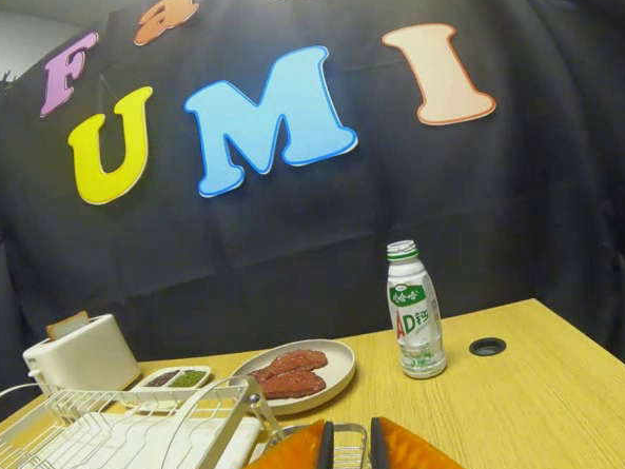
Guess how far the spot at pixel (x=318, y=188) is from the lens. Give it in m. ~0.641 meters.
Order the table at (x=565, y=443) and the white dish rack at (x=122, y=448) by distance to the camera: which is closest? The table.
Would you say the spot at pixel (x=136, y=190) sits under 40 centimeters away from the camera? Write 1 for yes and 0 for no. 0
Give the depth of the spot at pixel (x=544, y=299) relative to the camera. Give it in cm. ~56.1 centimeters.
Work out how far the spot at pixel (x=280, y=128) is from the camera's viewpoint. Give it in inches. ~25.8 inches.
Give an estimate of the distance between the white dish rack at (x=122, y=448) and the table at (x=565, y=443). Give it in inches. ~20.3 inches.
